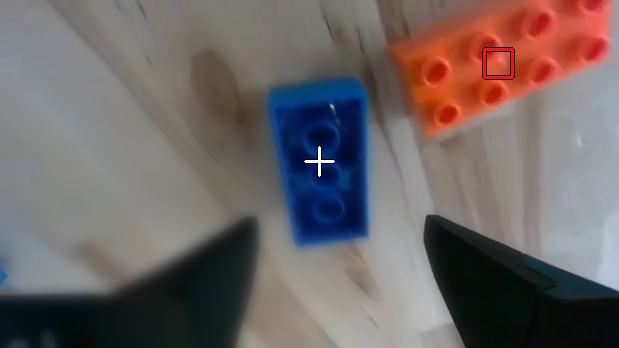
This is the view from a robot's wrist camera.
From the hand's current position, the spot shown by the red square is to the right.
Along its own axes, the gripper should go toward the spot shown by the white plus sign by 0.9 centimeters to the left and 2.0 centimeters up.
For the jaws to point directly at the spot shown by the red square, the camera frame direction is up.
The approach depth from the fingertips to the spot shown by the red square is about 1.6 centimeters.
